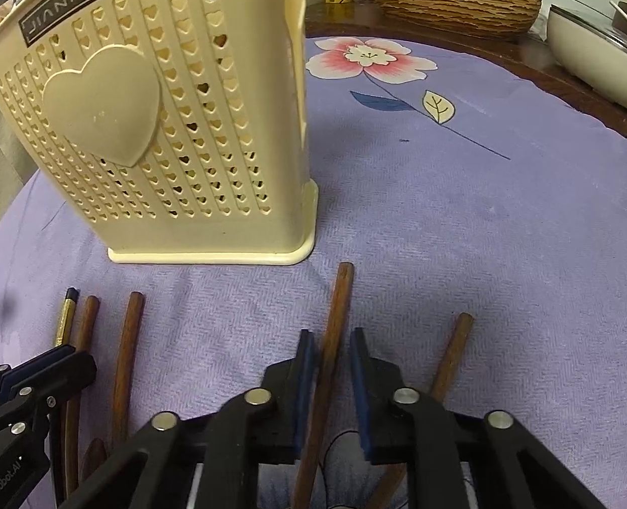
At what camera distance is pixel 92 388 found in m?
0.12

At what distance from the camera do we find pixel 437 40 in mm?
398

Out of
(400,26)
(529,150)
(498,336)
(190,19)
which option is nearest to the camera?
(190,19)

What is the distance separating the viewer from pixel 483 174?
0.18 meters

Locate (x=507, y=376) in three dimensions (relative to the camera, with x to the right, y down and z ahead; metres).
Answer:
(0.084, 0.053, 0.107)

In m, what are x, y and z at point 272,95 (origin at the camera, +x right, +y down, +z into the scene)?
(-0.013, -0.048, 0.083)

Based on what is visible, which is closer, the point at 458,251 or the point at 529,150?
the point at 458,251

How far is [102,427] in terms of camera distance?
0.356ft

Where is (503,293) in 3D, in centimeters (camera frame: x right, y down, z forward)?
(9.3, 1.9, 13.1)

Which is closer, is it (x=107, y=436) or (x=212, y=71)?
(x=212, y=71)

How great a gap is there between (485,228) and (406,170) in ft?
0.21

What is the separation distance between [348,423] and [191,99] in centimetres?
12.8

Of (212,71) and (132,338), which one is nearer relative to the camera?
(212,71)

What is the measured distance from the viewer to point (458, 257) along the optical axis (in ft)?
0.48

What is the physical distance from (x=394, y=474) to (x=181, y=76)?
0.499 feet

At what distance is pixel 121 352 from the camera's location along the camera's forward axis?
0.13 m

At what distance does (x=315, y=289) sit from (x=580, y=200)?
0.20 meters

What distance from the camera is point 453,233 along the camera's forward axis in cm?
15.5

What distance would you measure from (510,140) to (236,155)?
8.66 inches

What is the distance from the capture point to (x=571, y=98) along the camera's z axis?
322 millimetres

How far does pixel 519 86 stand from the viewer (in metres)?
0.27

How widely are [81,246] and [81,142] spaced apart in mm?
120

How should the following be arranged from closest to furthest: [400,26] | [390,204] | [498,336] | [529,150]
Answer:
[498,336] < [390,204] < [529,150] < [400,26]
